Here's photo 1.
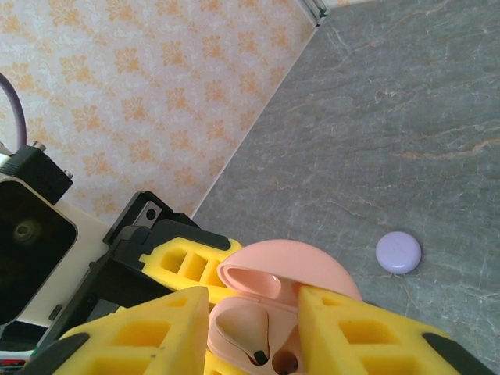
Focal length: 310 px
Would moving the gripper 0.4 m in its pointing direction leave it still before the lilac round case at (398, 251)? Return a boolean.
False
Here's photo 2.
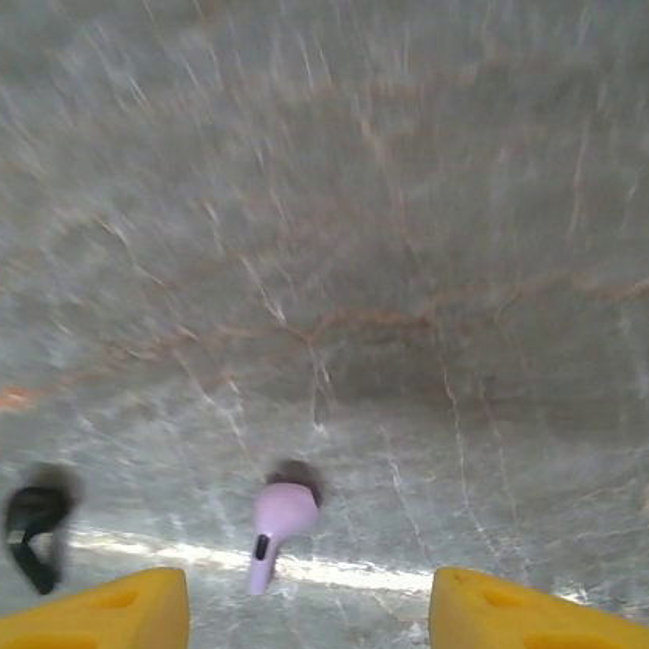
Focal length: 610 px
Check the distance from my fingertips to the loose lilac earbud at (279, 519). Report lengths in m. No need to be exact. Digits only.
0.06
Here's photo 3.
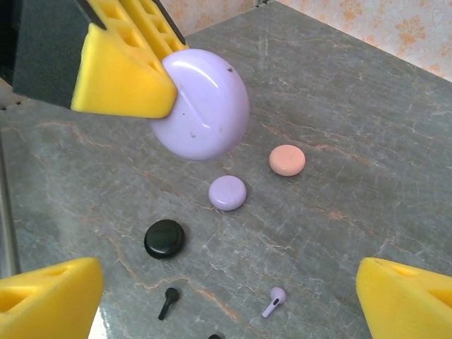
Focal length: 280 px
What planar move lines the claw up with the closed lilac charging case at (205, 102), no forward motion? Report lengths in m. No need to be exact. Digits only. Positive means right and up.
[-0.01, 0.05]
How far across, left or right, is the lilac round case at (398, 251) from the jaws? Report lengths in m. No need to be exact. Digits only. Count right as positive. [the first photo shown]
0.17
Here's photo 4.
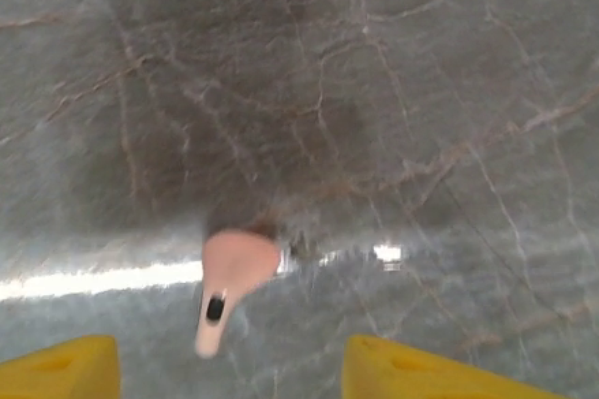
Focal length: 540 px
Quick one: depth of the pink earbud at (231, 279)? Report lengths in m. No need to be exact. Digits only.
0.11
